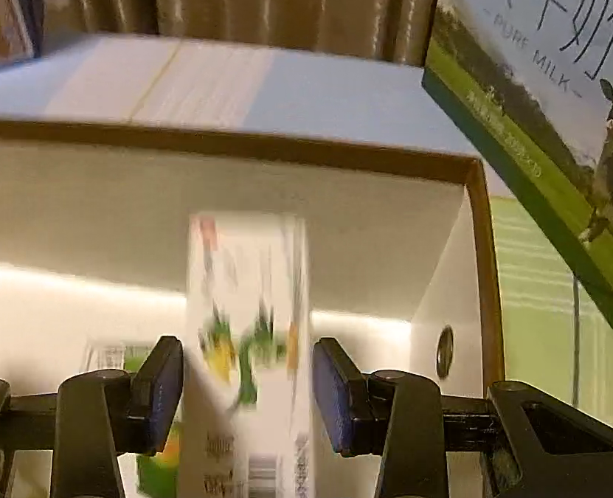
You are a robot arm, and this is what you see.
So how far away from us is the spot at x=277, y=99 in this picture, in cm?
36.9cm

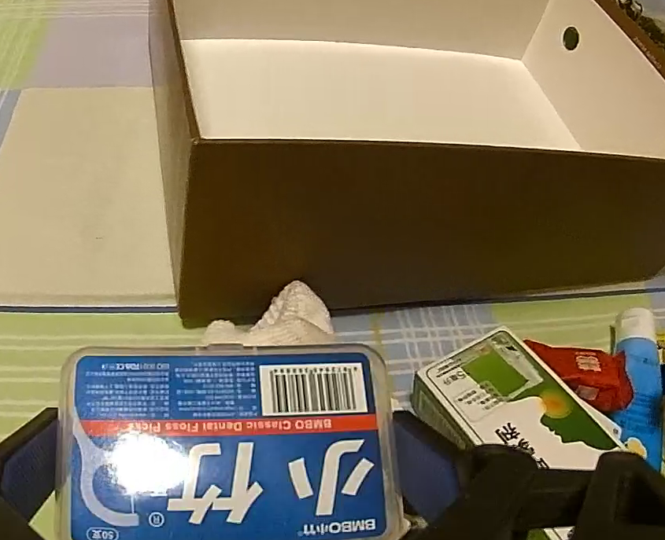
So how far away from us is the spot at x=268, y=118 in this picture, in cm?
38.0cm

